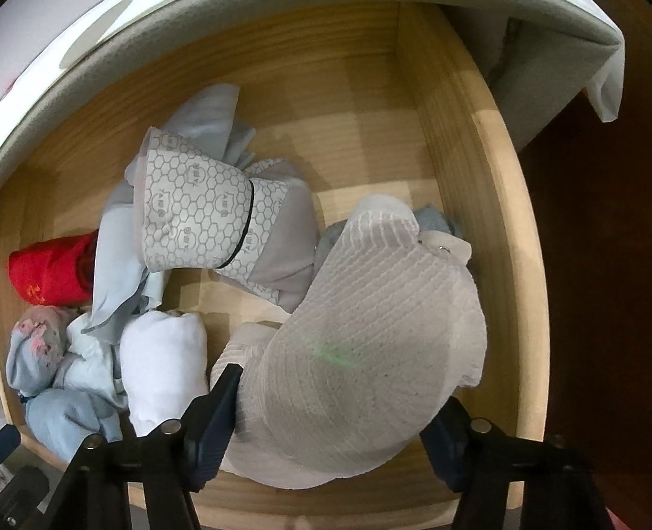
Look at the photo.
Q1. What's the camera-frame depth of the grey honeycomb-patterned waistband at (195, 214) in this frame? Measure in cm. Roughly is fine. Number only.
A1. 11

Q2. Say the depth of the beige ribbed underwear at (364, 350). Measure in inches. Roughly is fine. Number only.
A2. 3

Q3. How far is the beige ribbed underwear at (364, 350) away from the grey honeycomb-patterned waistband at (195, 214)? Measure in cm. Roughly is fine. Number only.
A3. 8

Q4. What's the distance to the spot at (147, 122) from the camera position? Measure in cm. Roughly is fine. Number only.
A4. 19

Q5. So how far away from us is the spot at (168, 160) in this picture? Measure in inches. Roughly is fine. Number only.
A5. 4

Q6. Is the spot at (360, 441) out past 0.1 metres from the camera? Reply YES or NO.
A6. NO

